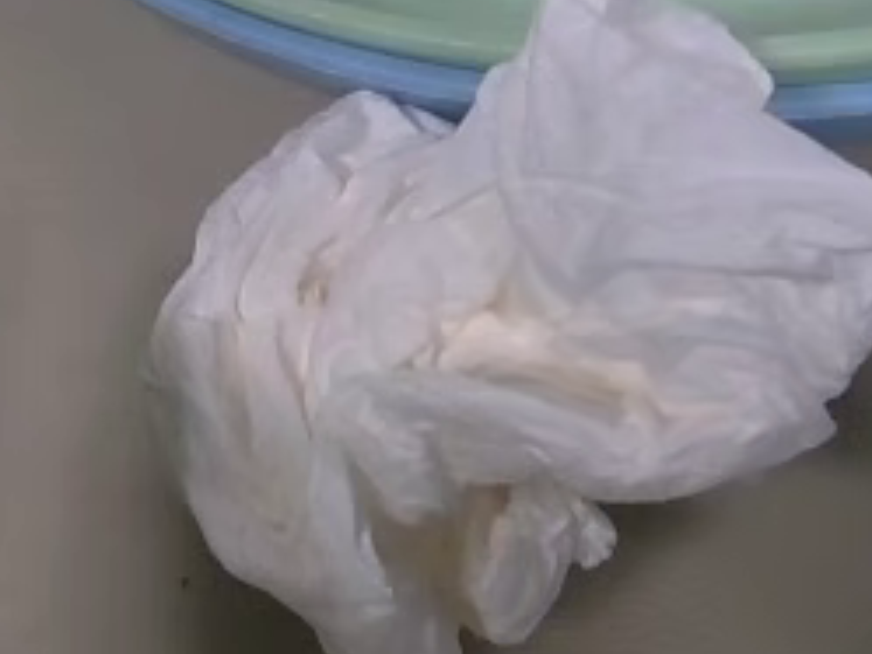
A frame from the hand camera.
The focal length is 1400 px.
Query: Roughly where is the crumpled white tissue relative to the camera, in cm? Use x forward, y left, z up for the axes and give x, y, z.
Result: (9.1, -1.8, -0.8)
